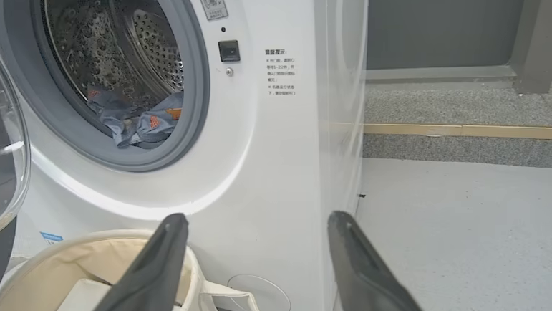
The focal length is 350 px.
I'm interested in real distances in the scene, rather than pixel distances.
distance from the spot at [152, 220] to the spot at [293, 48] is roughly 359 mm
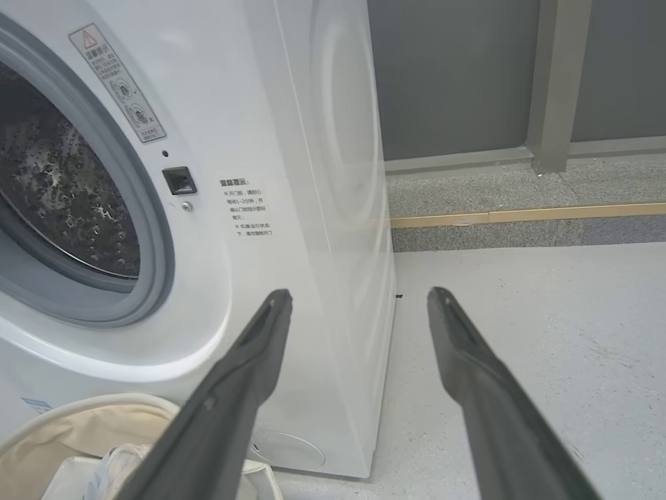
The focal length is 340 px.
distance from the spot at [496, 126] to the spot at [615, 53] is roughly 353 mm
